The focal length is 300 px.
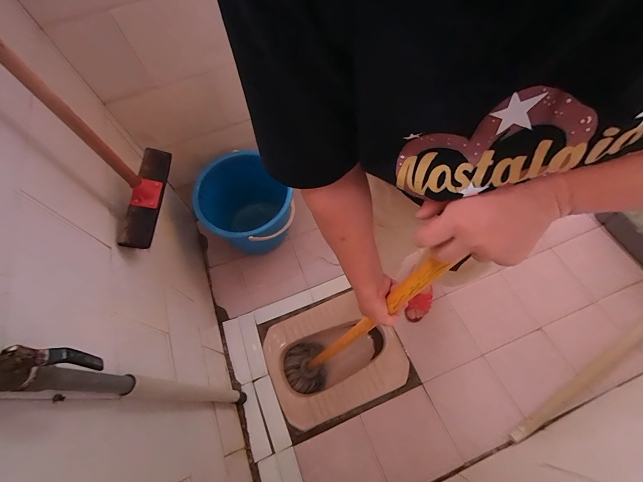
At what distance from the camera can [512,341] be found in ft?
3.48

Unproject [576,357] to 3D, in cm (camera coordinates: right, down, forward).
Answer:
(86.3, 39.6, 101.6)

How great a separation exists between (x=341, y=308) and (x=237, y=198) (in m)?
0.60

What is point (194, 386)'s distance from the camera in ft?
2.56

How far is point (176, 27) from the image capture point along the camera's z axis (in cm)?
81.0

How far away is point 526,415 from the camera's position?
0.94 meters

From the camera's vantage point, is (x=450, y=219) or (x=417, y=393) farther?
(x=417, y=393)

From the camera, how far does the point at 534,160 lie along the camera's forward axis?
8.17 inches

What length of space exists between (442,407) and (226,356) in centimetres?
77.7

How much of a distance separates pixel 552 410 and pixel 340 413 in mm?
667

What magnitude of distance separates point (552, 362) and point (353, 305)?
69.0cm

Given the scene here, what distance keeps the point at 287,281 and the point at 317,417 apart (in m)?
0.51

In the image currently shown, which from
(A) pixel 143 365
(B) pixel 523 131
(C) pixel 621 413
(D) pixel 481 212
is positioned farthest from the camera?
(C) pixel 621 413

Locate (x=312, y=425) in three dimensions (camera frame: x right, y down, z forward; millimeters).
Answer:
(-30, 630, 1024)

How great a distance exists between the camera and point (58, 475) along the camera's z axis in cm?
59.1

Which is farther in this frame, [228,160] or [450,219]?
[228,160]

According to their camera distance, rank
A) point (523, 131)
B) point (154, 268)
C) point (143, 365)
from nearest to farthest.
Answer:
point (523, 131) → point (143, 365) → point (154, 268)

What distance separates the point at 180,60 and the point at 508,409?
57.78 inches

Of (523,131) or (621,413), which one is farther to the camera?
(621,413)

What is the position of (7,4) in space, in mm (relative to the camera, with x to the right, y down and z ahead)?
(-577, -435, 551)

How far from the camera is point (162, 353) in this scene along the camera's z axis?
0.70 meters

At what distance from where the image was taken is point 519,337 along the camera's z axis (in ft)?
3.49

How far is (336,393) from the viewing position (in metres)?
1.07
